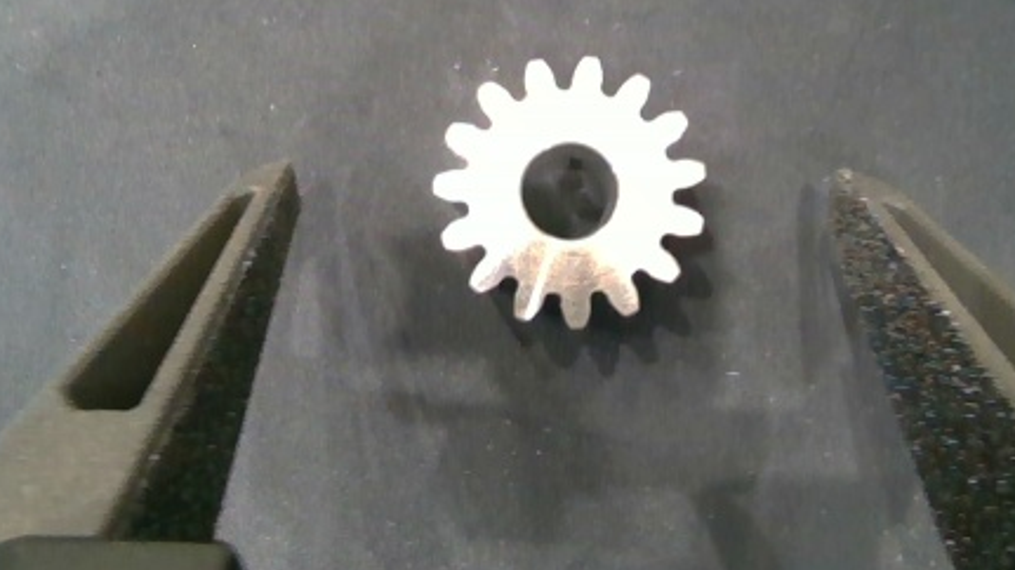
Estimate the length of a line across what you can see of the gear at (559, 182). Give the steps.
Actual span ≈ 3.8 cm
Endpoints: (478, 101), (653, 276)
Apparent span = √((653 − 478)² + (276 − 101)²) = 247 px
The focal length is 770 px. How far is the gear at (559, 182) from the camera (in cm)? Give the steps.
Distance from the camera = focal length × actual span / apparent span = 770 × 3.8 / 247 = 11.8 cm
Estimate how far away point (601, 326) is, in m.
0.142
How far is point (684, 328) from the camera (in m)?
0.141
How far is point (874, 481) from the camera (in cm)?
13.9
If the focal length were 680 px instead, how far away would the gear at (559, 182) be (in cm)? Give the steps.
Distance from the camera = focal length × actual span / apparent span = 680 × 3.8 / 247 = 10.5 cm
